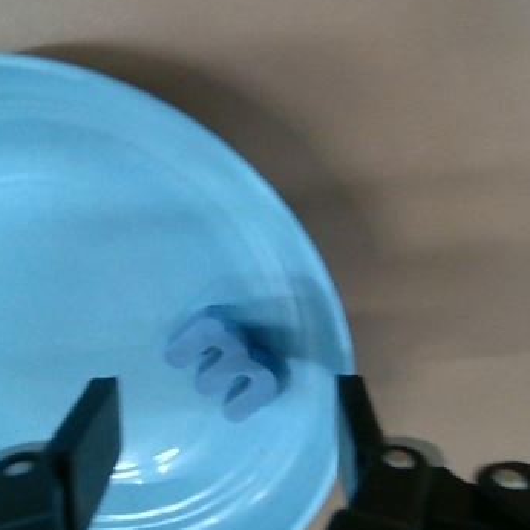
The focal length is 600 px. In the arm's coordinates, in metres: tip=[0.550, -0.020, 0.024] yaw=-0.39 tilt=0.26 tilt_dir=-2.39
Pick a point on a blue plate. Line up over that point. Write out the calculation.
Blue plate: pixel (0, 250)
Where the gripper would land: (240, 352)
Error right in the picture ≈ -0.078 m
Error up in the picture ≈ 0.031 m
Picture right, in the arm's axes = (cos(yaw), sin(yaw)) = (cos(-0.39), sin(-0.39)) = (0.925, -0.380)
Picture up, in the arm's axes = (-sin(yaw), cos(yaw)) = (0.380, 0.925)
Move = error right × picture right + error up × picture up = -0.078 × (0.925, -0.380) + 0.031 × (0.380, 0.925) = (-0.060, 0.058) m
New position = tip + move = (0.550, -0.020) + (-0.060, 0.058) = (0.490, 0.038) m
Distance to move = √((-0.060)² + 0.058²) = 0.083 m
Lined up before moving (within 0.02 m)? 0.083 ≥ 0.02, so no
